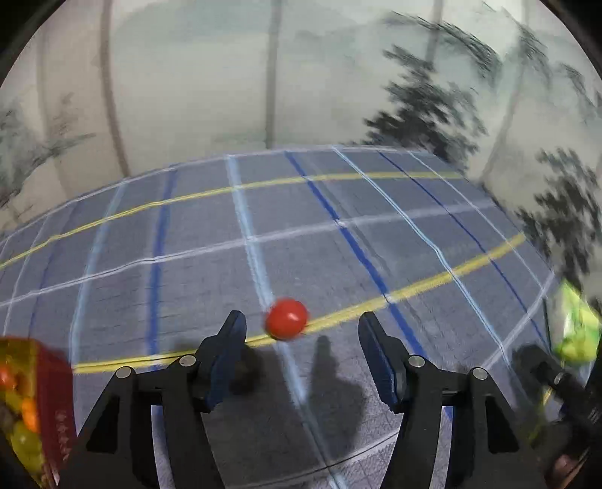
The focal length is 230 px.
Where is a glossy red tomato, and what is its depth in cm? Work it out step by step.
Position in the image: (287, 316)
Endpoints: (273, 338), (298, 301)
Size in the image = sqrt((298 - 273)^2 + (338 - 301)^2) = 45 px
Actual size ≈ 3.4 cm
Distance from the camera = focal length * actual size / size in the image = 230 * 3.4 / 45 = 17.4 cm
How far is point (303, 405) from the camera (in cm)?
13.6
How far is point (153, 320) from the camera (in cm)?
16.5
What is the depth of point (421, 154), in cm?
50.6
